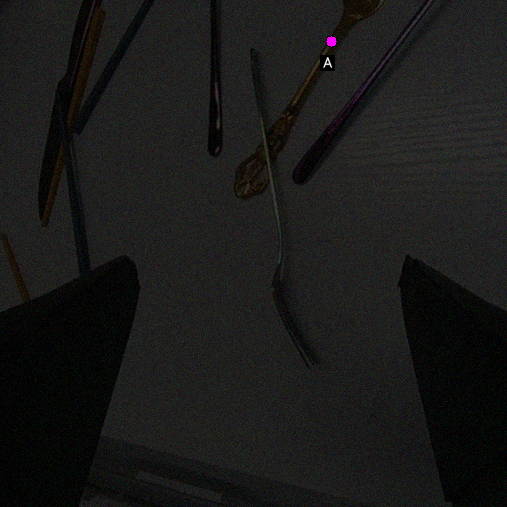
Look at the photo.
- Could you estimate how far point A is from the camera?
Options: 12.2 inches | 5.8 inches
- 12.2 inches
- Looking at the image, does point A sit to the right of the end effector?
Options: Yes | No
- Yes
